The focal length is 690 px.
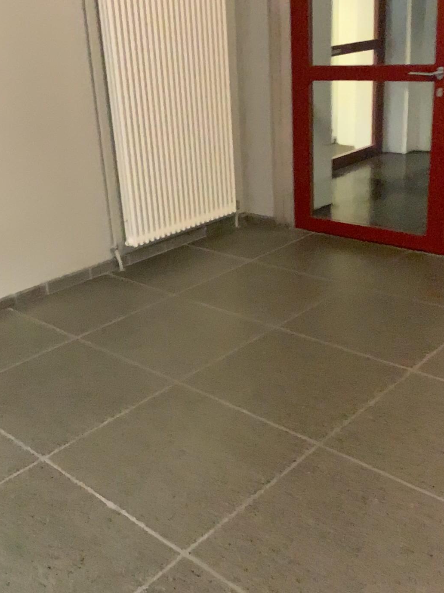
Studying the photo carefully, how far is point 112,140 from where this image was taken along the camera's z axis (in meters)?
3.95

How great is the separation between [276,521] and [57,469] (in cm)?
80

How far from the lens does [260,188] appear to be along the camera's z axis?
4.89 meters

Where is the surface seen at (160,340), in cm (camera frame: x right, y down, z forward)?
(-30, 21, 333)

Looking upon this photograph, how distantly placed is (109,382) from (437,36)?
2.51m

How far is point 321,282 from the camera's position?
389 cm

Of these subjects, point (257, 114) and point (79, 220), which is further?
point (257, 114)

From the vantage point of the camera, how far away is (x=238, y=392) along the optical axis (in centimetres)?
285

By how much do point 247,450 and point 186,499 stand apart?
33cm

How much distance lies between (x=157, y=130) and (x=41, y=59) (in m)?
0.84

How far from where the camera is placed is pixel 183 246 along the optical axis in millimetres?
4564

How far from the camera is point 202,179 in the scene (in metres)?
4.60

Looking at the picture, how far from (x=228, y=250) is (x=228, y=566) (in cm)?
275

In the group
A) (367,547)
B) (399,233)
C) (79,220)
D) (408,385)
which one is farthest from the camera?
(399,233)

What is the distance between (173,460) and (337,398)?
720 millimetres

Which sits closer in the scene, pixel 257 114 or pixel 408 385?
pixel 408 385

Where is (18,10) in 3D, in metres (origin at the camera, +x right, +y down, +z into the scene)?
(-1.05, -1.47, 3.46)

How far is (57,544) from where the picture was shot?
81.8 inches

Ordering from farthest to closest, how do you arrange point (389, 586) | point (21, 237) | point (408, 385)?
point (21, 237) > point (408, 385) > point (389, 586)

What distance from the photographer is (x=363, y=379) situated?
2.87 m

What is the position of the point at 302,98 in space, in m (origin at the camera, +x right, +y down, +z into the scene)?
(0.54, -1.34, 4.61)

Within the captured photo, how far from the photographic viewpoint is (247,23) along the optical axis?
14.7 feet
